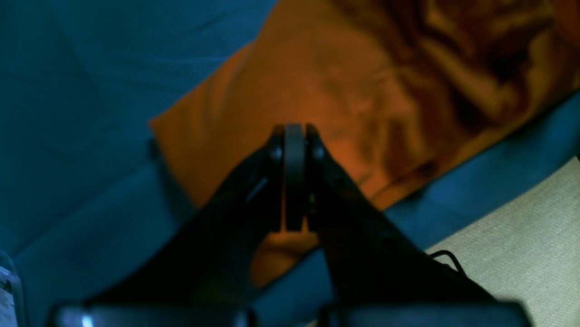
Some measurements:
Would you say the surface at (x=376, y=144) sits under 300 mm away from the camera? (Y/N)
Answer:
Y
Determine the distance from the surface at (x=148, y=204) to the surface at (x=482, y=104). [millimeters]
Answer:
250 mm
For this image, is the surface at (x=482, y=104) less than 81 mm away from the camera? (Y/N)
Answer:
N
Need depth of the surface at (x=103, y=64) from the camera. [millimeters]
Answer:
193 mm
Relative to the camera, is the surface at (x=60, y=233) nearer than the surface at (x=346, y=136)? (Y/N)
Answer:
N
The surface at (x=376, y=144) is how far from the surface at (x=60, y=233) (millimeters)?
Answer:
270 mm
